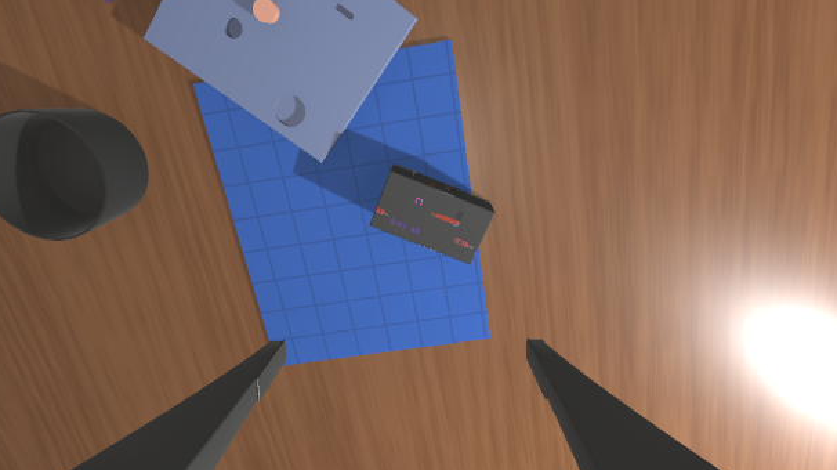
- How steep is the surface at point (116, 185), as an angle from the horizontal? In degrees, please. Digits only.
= 89
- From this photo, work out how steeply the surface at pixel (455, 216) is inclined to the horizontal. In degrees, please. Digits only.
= 0
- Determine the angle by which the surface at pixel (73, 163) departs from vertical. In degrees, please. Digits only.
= 90
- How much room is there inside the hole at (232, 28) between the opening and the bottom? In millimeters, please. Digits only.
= 9
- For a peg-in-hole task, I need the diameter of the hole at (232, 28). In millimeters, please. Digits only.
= 15
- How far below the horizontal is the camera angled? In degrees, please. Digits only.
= 72
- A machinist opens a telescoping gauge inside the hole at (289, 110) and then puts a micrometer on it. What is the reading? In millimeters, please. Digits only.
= 25
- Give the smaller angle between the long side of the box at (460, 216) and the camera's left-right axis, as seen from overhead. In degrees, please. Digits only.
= 22
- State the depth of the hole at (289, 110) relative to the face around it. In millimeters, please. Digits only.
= 5
